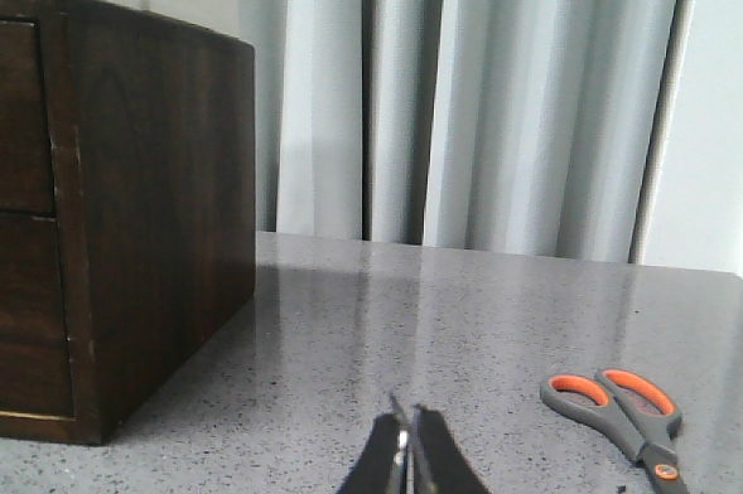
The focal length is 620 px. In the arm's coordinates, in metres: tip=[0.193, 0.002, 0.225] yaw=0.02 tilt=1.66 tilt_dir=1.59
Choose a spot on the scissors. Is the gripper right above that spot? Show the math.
Scissors: pixel (643, 441)
Going straight down, the gripper lands: below the picture
Gap right in the picture ≈ 0.131 m
Gap up in the picture ≈ 0.190 m
Picture right, in the arm's axes = (cos(yaw), sin(yaw)) = (cos(0.02), sin(0.02)) = (1.000, 0.020)
Picture up, in the arm's axes = (-sin(yaw), cos(yaw)) = (-0.020, 1.000)
Move = gap right * picture right + gap up * picture up = 0.131 * (1.000, 0.020) + 0.190 * (-0.020, 1.000) = (0.127, 0.193) m
Goal = tip + move = (0.193, 0.002) + (0.127, 0.193) = (0.320, 0.195) m
Distance to move = sqrt(0.127^2 + 0.193^2) = 0.231 m
Lined up (within 0.02 m)? 0.231 >= 0.02, so no
